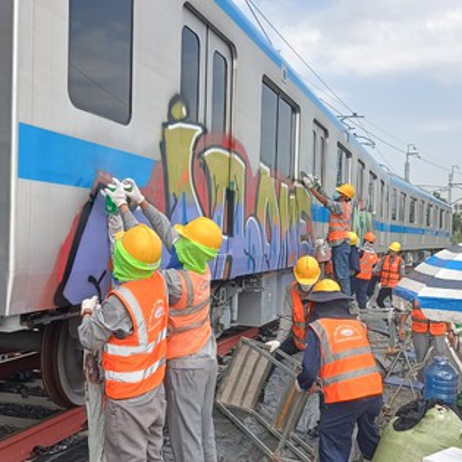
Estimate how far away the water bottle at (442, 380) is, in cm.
521.9
